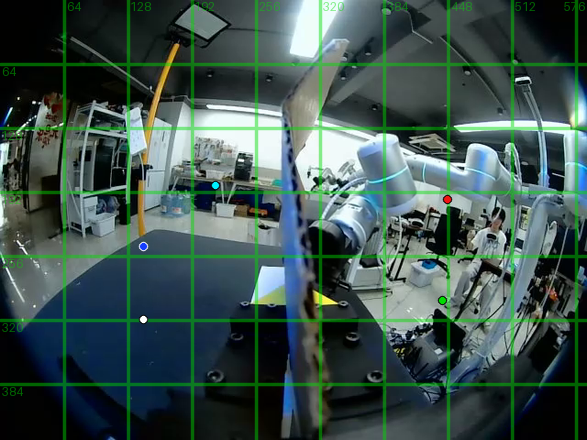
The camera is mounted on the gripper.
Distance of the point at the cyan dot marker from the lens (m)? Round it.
4.2

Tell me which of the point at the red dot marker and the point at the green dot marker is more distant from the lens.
point at the red dot marker

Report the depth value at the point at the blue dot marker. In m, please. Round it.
0.5

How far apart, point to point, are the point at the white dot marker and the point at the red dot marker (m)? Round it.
6.2

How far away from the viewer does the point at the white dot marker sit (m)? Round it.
0.2

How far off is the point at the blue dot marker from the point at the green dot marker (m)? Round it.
2.7

